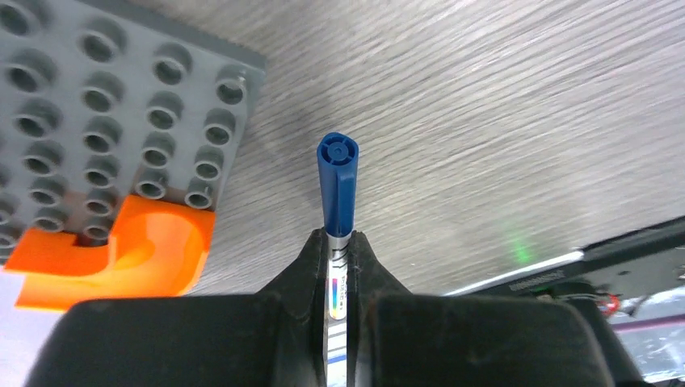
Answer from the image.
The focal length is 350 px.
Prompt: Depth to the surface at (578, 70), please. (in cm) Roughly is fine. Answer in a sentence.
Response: The camera is 12 centimeters from the surface at (578, 70).

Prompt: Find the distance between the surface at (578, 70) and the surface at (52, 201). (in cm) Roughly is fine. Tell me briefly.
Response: About 19 centimeters apart.

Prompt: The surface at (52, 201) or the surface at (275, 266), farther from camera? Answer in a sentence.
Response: The surface at (275, 266) is further away.

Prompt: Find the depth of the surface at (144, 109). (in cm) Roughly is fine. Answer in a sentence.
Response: It's about 10 centimeters away.

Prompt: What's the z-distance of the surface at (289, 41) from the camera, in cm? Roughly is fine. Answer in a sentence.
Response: It's about 10 centimeters away.

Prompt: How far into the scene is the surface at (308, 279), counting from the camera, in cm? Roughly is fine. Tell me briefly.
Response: Close to 9 centimeters.

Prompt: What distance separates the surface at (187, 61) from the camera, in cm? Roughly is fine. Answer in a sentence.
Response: It's roughly 9 centimeters from the lens.

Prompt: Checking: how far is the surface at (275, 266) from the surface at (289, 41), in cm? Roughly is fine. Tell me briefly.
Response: Roughly 13 centimeters.

